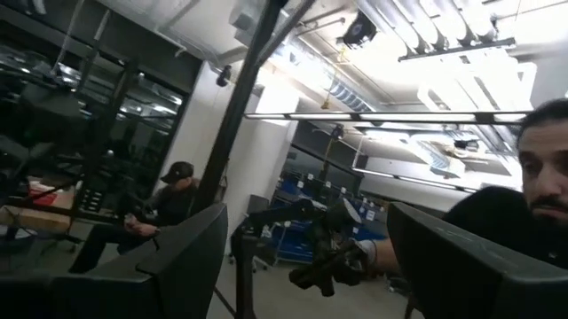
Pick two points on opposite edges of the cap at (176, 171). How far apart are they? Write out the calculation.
Actual size: about 25.0 cm
Opposite edges: (164, 175), (193, 166)
Size in pixels = sqrt((193 - 164)^2 + (175 - 166)^2) = 30 px
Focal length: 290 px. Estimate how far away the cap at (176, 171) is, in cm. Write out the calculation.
Distance = focal length * actual size / size in pixels = 290 * 25.0 / 30 = 241.7 cm
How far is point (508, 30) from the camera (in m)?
1.934
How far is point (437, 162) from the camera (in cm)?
463.5
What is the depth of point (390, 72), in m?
3.223
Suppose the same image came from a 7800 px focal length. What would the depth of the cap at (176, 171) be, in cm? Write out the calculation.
Distance = focal length * actual size / size in pixels = 7800 * 25.0 / 30 = 6500.0 cm
